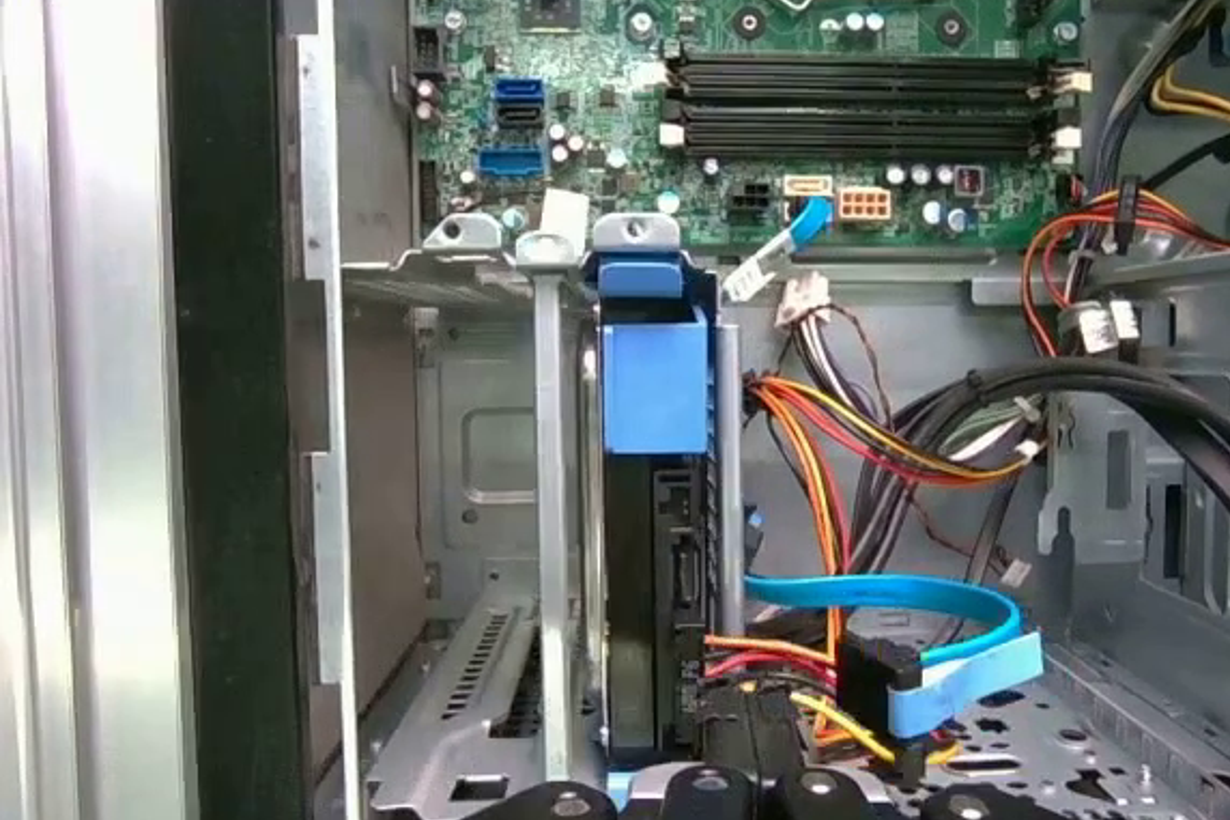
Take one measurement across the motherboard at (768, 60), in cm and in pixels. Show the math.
Real size ≈ 24.6 cm
Edges: (413, 60), (1076, 60)
Apparent size = 1076 − 413 = 663 px
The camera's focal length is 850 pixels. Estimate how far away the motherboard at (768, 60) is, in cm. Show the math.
Depth = focal length × real size ÷ apparent size = 850 × 24.6 ÷ 663 = 31.5 cm
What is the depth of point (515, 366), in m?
0.330
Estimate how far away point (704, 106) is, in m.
0.310
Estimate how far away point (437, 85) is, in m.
0.306
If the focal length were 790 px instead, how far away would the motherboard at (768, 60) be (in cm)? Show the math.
Depth = focal length × real size ÷ apparent size = 790 × 24.6 ÷ 663 = 29.3 cm
